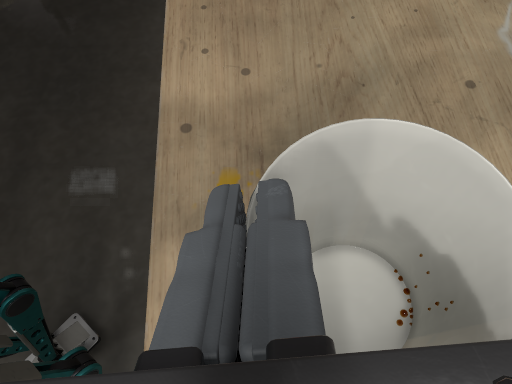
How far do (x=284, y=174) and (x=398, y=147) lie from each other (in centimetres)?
4.8

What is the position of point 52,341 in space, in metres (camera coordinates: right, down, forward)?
(-0.508, 0.373, 1.070)

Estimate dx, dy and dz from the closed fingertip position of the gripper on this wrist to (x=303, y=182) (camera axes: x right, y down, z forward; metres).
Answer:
(0.021, -0.013, 0.030)

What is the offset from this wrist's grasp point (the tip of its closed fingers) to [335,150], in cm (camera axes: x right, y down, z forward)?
(3.3, -2.6, 2.2)

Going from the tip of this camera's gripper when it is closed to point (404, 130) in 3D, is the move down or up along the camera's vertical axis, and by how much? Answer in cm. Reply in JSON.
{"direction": "up", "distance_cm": 3.2}

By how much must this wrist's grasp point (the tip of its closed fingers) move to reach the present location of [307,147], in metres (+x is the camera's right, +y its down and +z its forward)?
(0.020, -0.026, 0.013)

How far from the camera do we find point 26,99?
1.658 metres

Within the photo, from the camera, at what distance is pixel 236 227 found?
12.2 centimetres

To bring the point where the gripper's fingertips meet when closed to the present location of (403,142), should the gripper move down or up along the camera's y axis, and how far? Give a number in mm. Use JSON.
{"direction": "up", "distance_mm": 28}

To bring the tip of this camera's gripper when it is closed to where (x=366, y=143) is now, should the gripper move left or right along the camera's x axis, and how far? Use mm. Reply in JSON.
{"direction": "right", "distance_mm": 45}

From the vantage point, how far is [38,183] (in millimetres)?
1483

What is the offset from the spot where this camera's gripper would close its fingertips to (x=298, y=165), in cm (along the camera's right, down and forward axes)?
(1.7, -1.9, 1.8)

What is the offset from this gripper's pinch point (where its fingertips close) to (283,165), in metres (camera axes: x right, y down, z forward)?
(0.011, -0.019, 0.009)

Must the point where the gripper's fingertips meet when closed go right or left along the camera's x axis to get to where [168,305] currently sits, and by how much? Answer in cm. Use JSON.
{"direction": "left", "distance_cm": 1.9}

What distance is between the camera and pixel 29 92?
167.4 cm

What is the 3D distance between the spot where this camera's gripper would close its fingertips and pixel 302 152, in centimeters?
3.3

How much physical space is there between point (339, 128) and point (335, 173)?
0.030 meters

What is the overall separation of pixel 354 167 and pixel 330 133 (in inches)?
1.14

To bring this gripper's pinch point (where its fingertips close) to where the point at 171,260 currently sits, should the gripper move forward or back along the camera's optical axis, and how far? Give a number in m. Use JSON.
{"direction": "forward", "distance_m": 0.235}

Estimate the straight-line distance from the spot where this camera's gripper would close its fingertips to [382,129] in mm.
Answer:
61
